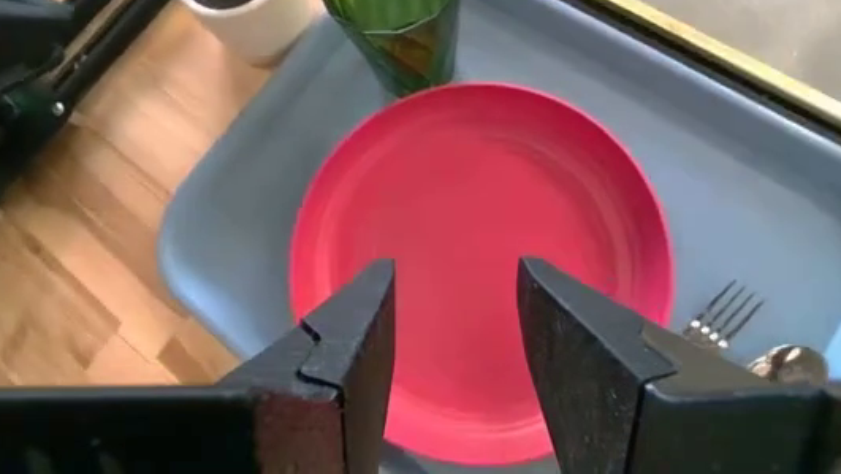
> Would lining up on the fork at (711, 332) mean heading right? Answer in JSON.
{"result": true}
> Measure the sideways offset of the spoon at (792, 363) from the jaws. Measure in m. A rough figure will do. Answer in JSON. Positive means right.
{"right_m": 0.22}
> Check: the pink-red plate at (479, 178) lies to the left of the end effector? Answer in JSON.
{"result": false}
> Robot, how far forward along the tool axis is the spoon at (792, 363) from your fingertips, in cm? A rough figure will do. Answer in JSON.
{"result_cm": 16}
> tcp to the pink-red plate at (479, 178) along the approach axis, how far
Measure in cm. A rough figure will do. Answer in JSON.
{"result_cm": 27}
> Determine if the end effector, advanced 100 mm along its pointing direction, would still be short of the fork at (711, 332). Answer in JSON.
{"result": true}
